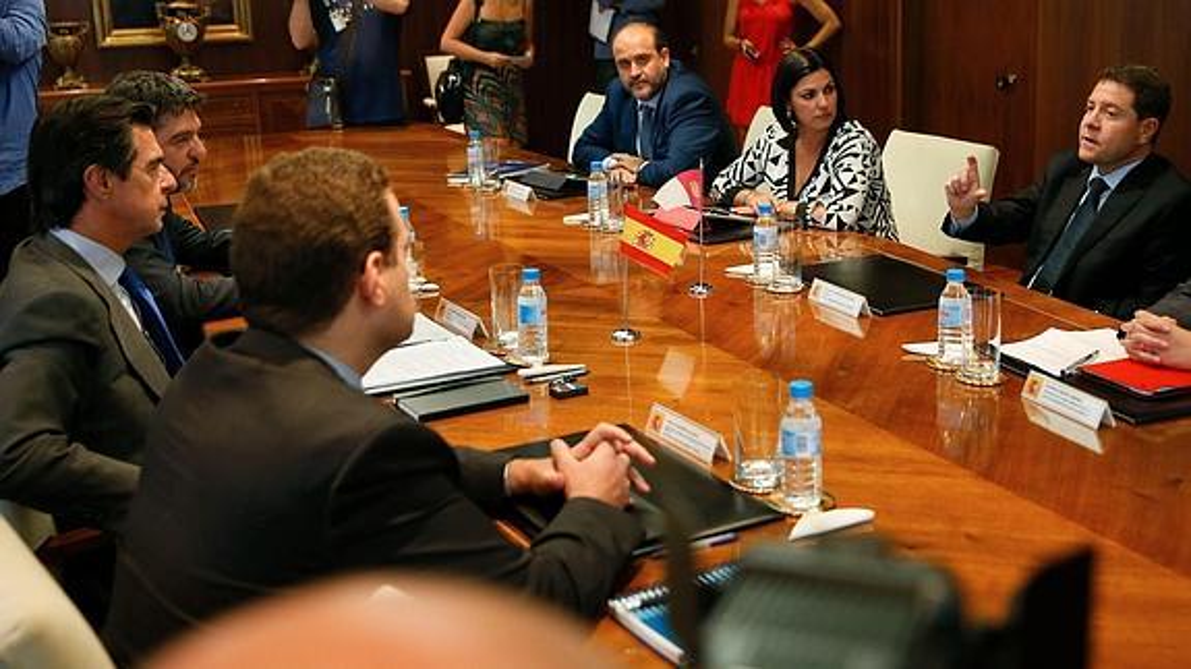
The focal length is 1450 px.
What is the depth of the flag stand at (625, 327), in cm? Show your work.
Opposite edges: (627, 257), (619, 345)
True size across the line of sight ≈ 16.7 cm
Size in pixels = √((627 − 619)² + (345 − 257)²) = 88 px
Depth = focal length × true size ÷ size in pixels = 1450 × 16.7 ÷ 88 = 275.2 cm
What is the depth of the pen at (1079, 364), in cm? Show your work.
Opposite edges: (1062, 376), (1099, 350)
True size across the line of sight ≈ 7.4 cm
Size in pixels = √((1099 − 1062)² + (376 − 350)²) = 45 px
Depth = focal length × true size ÷ size in pixels = 1450 × 7.4 ÷ 45 = 238.4 cm
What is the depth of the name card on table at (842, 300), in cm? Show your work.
Opposite edges: (808, 289), (870, 312)
True size across the line of sight ≈ 13.1 cm
Size in pixels = √((870 − 808)² + (312 − 289)²) = 66 px
Depth = focal length × true size ÷ size in pixels = 1450 × 13.1 ÷ 66 = 287.8 cm
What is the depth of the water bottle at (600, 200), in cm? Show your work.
Opposite edges: (597, 161), (599, 229)
True size across the line of sight ≈ 18.0 cm
Size in pixels = √((599 − 597)² + (229 − 161)²) = 68 px
Depth = focal length × true size ÷ size in pixels = 1450 × 18.0 ÷ 68 = 383.8 cm
